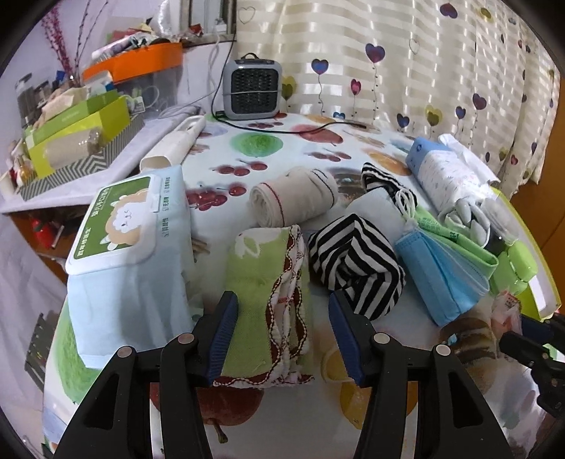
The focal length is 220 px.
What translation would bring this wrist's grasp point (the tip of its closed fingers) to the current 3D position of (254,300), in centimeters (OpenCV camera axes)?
(-1.5, 0.0, -1.1)

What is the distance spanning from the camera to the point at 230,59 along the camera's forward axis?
15.81 inches

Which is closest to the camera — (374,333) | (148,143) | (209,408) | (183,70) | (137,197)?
(374,333)

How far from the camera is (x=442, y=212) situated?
186 mm

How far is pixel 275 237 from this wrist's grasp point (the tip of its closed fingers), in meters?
0.041

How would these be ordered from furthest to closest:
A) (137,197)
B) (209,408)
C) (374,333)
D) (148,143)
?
(148,143)
(137,197)
(209,408)
(374,333)

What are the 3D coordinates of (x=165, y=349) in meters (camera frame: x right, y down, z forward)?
(-0.043, 0.041, 0.065)

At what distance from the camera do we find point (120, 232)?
9.9 centimetres

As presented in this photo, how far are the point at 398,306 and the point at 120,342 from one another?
19.4 cm

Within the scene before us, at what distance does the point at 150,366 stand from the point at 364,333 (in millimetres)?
87

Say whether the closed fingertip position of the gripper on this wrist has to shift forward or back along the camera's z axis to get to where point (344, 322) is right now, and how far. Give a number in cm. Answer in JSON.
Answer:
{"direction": "back", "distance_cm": 3.9}

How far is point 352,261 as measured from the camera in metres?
0.137

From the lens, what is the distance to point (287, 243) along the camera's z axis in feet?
0.465

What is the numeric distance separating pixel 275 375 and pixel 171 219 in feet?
0.345

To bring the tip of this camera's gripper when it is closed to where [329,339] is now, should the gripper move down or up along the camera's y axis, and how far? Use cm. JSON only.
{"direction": "down", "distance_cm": 3.3}

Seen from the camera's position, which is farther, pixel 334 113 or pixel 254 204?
pixel 334 113

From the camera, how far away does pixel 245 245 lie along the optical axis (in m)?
0.147

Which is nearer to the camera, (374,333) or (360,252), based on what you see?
(374,333)

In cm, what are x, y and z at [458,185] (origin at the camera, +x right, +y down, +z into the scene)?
(21.4, -6.6, 19.3)

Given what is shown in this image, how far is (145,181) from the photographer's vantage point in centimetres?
14.0

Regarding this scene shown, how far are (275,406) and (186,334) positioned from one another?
0.077 metres

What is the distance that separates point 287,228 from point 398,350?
0.107m

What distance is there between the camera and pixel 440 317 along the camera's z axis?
0.132 meters

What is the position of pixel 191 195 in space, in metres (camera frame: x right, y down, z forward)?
(-0.101, -0.050, 0.224)

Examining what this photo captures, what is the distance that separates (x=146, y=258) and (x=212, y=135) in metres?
0.317

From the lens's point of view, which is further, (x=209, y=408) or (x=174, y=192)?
(x=174, y=192)

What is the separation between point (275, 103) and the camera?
15.14 inches
